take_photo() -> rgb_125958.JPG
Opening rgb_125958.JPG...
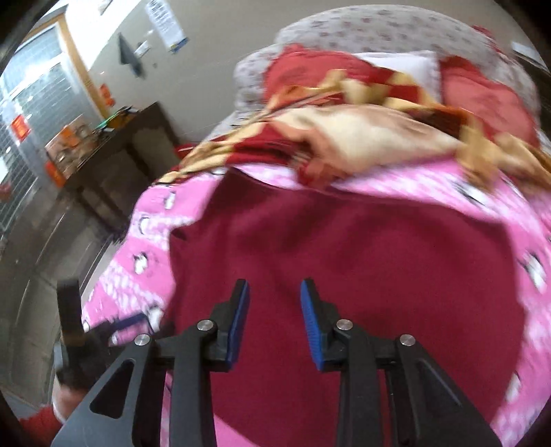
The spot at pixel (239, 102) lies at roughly 33 inches from the camera.
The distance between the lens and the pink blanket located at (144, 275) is 12 inches.
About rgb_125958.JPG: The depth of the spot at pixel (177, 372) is 2 inches.
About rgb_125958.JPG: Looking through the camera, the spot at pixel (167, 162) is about 71 inches away.
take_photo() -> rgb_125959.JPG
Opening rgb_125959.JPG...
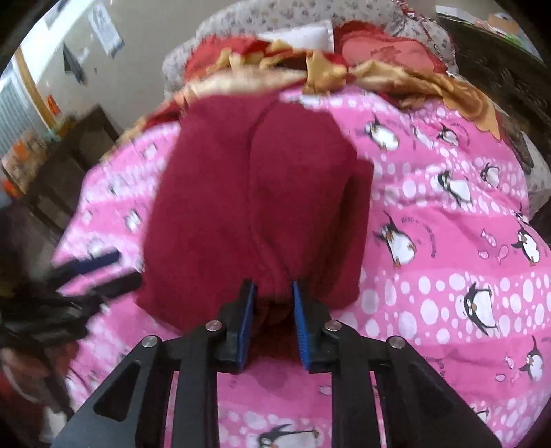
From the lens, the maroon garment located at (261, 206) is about 6 inches away.
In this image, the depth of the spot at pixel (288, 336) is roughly 6 inches.
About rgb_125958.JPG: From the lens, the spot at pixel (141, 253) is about 13 inches away.
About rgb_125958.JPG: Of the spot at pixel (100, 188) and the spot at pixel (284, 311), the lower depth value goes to the spot at pixel (284, 311).
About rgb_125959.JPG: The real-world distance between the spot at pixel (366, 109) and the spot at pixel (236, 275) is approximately 10 inches.
